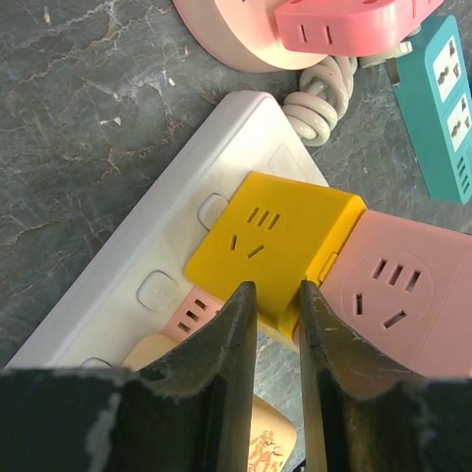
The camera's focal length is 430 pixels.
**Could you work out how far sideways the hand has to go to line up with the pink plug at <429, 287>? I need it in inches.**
Close to 1.9 inches to the right.

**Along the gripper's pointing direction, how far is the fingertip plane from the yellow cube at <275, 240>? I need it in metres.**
0.022 metres forward.

